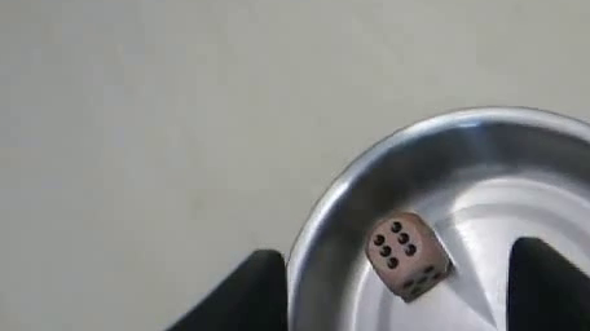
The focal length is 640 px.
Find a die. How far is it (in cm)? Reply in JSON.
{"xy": [408, 257], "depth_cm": 28.0}
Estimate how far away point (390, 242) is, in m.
0.287
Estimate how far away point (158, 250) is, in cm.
36.3
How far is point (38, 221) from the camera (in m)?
0.402
